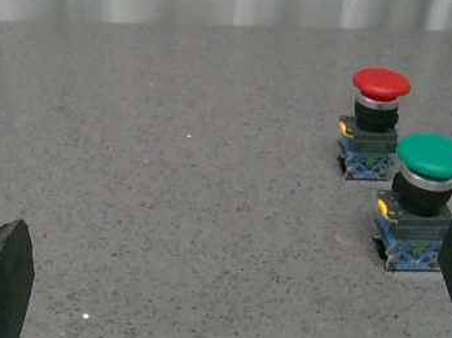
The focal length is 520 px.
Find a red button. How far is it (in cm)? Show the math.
Location: (381, 84)
Endpoints: (355, 85), (409, 85)
Size in pixels = 409 - 355 = 54 px
True size: about 3.6 cm
Depth = focal length * true size / size in pixels = 520 * 3.6 / 54 = 34.7 cm
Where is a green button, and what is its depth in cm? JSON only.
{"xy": [433, 156], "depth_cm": 27.4}
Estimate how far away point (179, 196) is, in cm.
36.1
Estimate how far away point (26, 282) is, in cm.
9.6
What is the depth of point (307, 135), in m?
0.436
